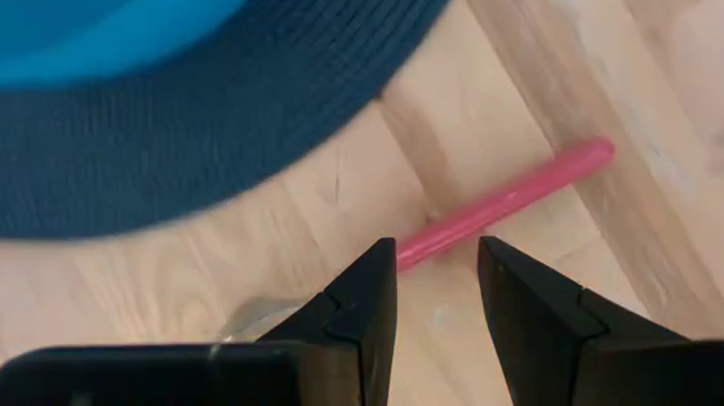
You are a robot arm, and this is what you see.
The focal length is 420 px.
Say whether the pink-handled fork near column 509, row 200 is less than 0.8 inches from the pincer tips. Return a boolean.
false
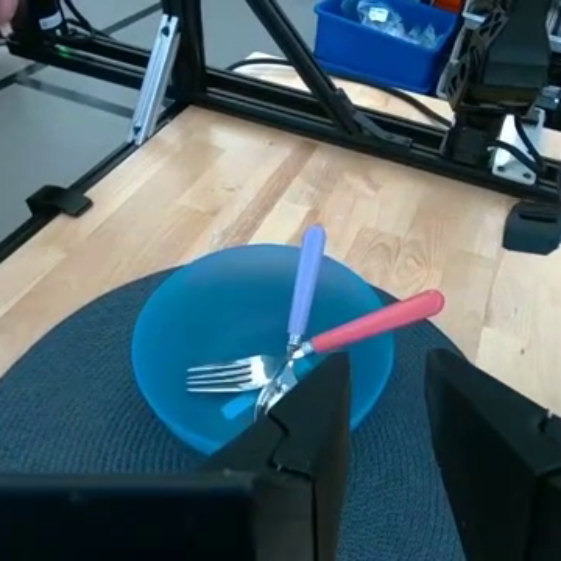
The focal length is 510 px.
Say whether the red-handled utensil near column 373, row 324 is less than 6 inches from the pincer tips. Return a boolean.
false
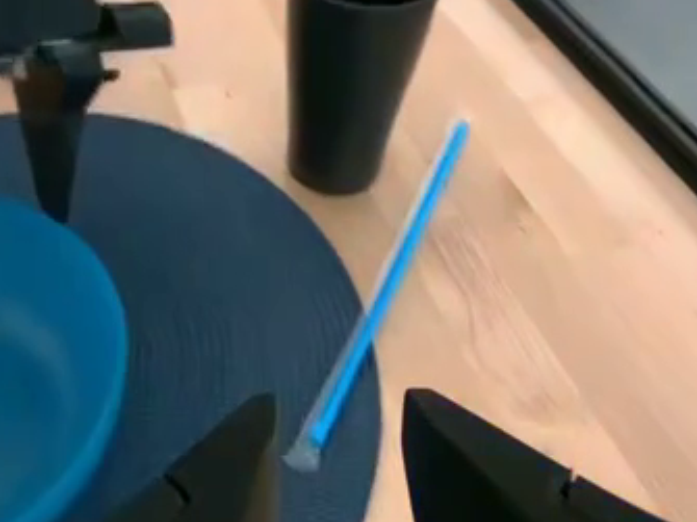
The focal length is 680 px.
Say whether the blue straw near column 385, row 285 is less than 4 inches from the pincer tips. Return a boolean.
false
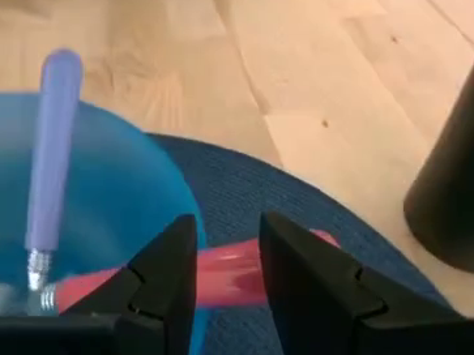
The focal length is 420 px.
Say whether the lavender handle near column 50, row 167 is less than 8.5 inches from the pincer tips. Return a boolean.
true
